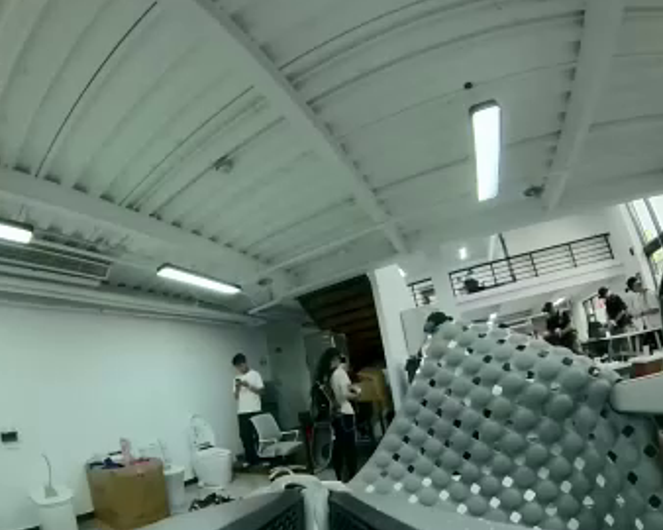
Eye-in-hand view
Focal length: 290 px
**Can you tell me which is farther away, the mat at pixel (538, 444) or the surface at (377, 199)?**
the surface at (377, 199)

**Do you think the surface at (155, 150) or the surface at (458, 411) is closer to the camera?**
the surface at (458, 411)

**Distance from camera to the surface at (424, 169): does it exceed 20 ft? Yes or no?**
no

**From the camera's point of view, is the surface at (248, 377) or the surface at (155, 199) farther away?**
the surface at (248, 377)

